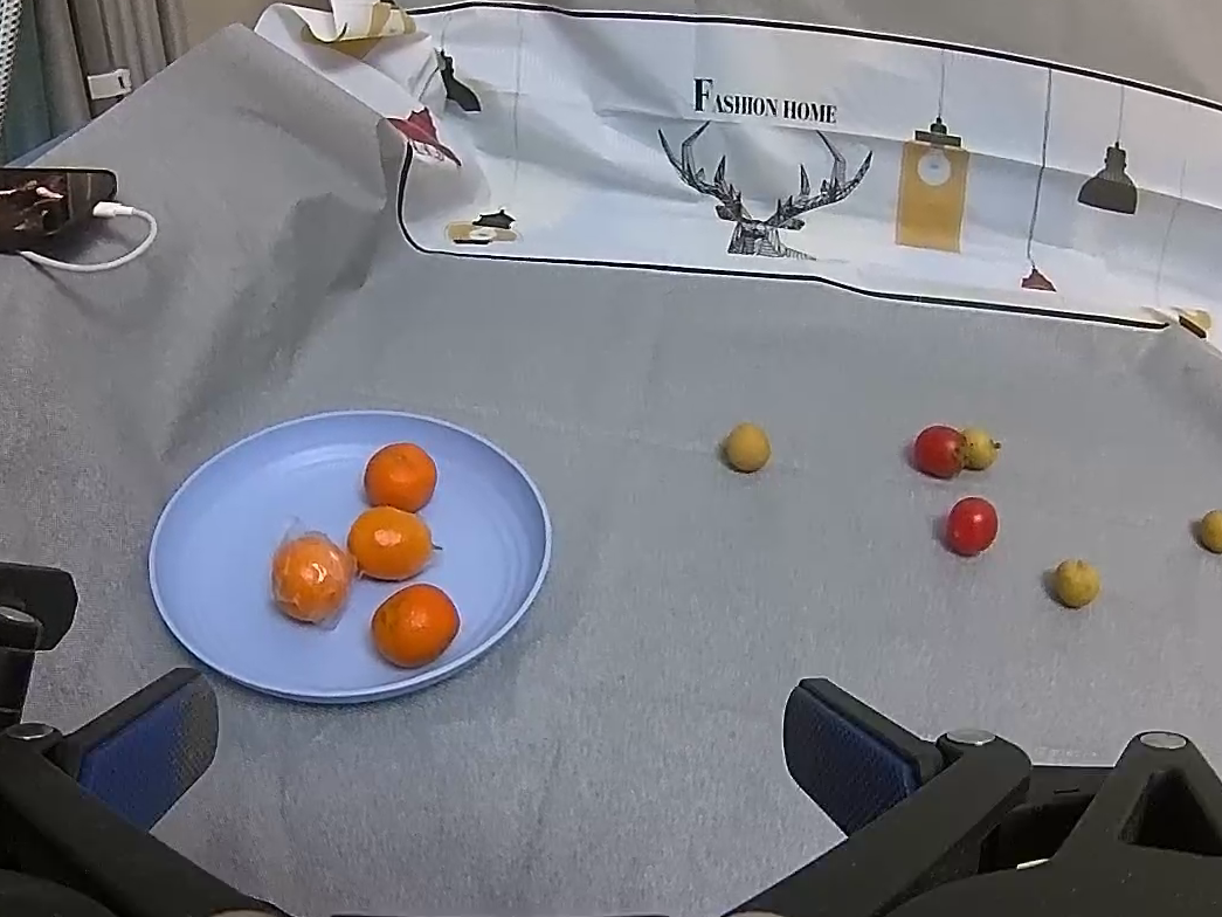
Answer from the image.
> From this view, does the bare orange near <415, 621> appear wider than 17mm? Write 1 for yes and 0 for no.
1
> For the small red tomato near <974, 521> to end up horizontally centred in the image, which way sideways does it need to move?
left
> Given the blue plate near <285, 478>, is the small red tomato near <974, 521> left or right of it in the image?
right
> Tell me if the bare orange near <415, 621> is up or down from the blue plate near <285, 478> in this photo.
down
